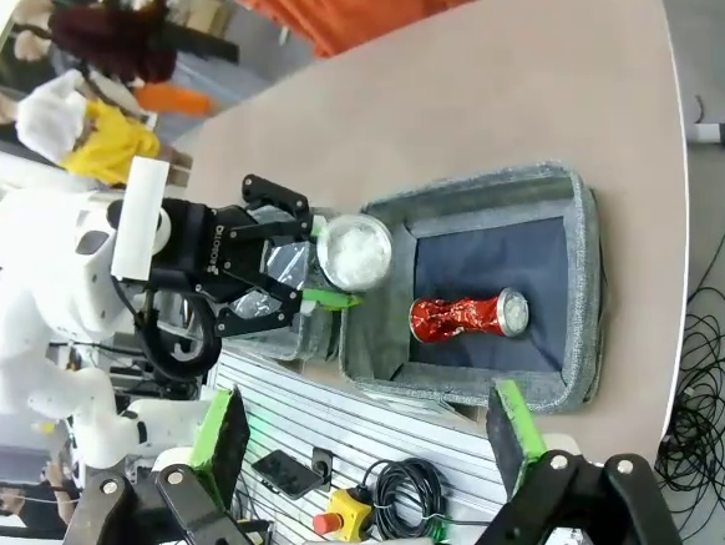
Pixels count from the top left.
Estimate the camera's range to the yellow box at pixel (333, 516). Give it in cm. 68.9 cm
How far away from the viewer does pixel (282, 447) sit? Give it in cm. 93.3 cm
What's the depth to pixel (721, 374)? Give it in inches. 36.2 in
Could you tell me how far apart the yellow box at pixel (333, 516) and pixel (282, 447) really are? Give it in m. 0.277 m
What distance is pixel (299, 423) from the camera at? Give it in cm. 90.4 cm
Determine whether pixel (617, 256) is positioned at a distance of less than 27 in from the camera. yes
